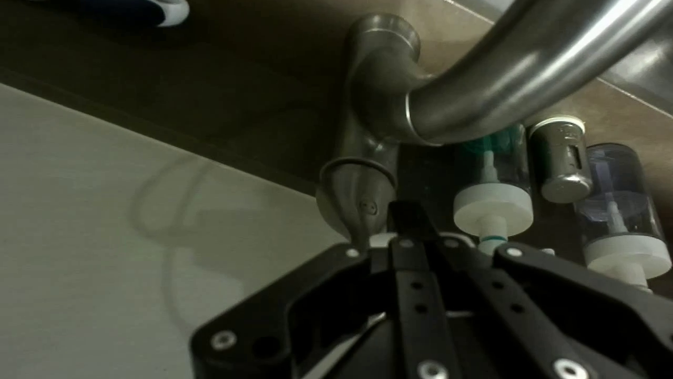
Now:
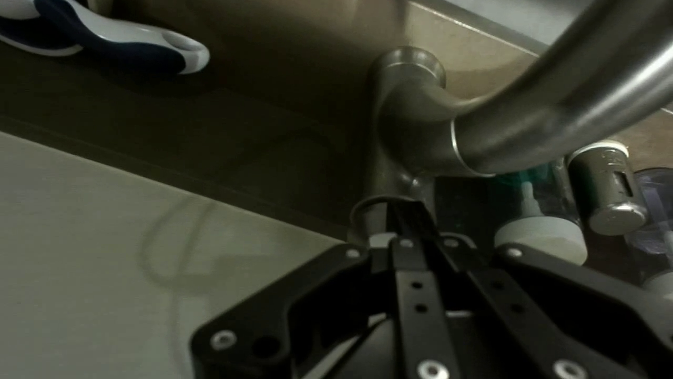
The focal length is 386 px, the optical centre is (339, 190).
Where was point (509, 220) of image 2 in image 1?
[469, 185]
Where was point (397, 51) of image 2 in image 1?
[375, 17]
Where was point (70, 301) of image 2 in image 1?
[55, 243]
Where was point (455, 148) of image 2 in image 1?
[408, 119]
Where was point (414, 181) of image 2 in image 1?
[379, 145]
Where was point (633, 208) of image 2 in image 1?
[580, 179]
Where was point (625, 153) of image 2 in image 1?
[582, 129]
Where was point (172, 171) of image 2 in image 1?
[151, 124]
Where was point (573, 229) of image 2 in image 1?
[523, 196]
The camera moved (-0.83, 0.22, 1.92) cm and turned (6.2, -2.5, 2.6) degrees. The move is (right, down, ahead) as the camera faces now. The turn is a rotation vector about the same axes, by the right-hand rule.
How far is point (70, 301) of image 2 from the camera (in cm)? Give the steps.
Match in image 1: (55, 243)
Lens distortion: small
Without the rotation = (55, 243) rotated by (-6.2, 2.5, -2.6) degrees = (78, 297)
Parallax in x = 78 - 70 = 8 px, too small to triangulate
Depth ≈ 24.8 cm
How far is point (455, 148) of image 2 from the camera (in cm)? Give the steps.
Match in image 1: (408, 119)
Lens distortion: small
Without the rotation = (408, 119) rotated by (-6.2, 2.5, -2.6) degrees = (422, 158)
Parallax in x = 422 - 455 = -33 px
Pixels from centre = 422 - 339 = 83 px
Depth = (focal length * move right - pixels from centre * move ahead) / parallax = (386 * (-0.83) - 83 * 1.92) / (-33) = (-320.38 - 159.36) / (-33) = -479.74 / (-33) = 14.5 cm
